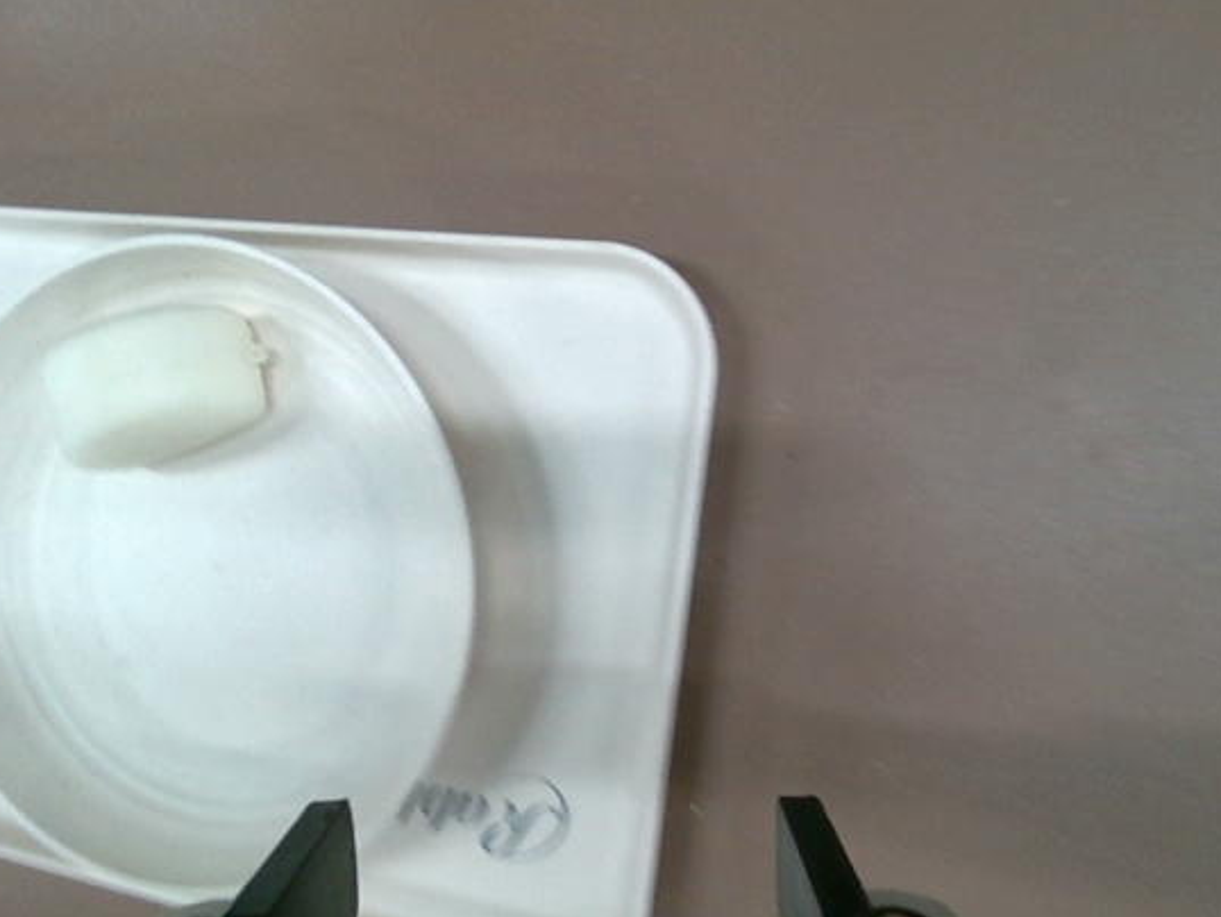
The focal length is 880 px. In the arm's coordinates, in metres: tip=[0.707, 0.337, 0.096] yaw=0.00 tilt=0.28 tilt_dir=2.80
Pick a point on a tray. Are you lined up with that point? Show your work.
Tray: at (629, 643)
Where the gripper would land: (665, 708)
Offset right in the image ≈ -0.010 m
Offset up in the image ≈ 0.019 m
Image right, in the arm's axes = (cos(yaw), sin(yaw)) = (cos(0.00), sin(0.00)) = (1.000, 0.000)
Image up, in the arm's axes = (-sin(yaw), cos(yaw)) = (0.000, 1.000)
Move = offset right * image right + offset up * image up = -0.010 * (1.000, 0.000) + 0.019 * (0.000, 1.000) = (-0.010, 0.019) m
Goal = tip + move = (0.707, 0.337) + (-0.010, 0.019) = (0.697, 0.356) m
Length of the move = sqrt((-0.010)^2 + 0.019^2) = 0.021 m
Lined up (within 0.02 m)? 0.021 >= 0.02, so no
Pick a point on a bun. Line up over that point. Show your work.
Bun: at (153, 389)
Where the gripper would land: (665, 708)
Offset right in the image ≈ -0.138 m
Offset up in the image ≈ 0.094 m
Image right, in the arm's axes = (cos(yaw), sin(yaw)) = (cos(0.00), sin(0.00)) = (1.000, 0.000)
Image up, in the arm's axes = (-sin(yaw), cos(yaw)) = (0.000, 1.000)
Move = offset right * image right + offset up * image up = -0.138 * (1.000, 0.000) + 0.094 * (0.000, 1.000) = (-0.138, 0.094) m
Goal = tip + move = (0.707, 0.337) + (-0.138, 0.094) = (0.569, 0.431) m
Length of the move = sqrt((-0.138)^2 + 0.094^2) = 0.167 m
Already lined up (within 0.02 m)? 0.167 >= 0.02, so no
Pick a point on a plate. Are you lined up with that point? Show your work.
Plate: at (189, 643)
Where the gripper would land: (665, 708)
Offset right in the image ≈ -0.159 m
Offset up in the image ≈ 0.015 m
Image right, in the arm's axes = (cos(yaw), sin(yaw)) = (cos(0.00), sin(0.00)) = (1.000, 0.000)
Image up, in the arm's axes = (-sin(yaw), cos(yaw)) = (0.000, 1.000)
Move = offset right * image right + offset up * image up = -0.159 * (1.000, 0.000) + 0.015 * (0.000, 1.000) = (-0.159, 0.015) m
Goal = tip + move = (0.707, 0.337) + (-0.159, 0.015) = (0.548, 0.352) m
Length of the move = sqrt((-0.159)^2 + 0.015^2) = 0.160 m
Lined up (within 0.02 m)? 0.160 >= 0.02, so no
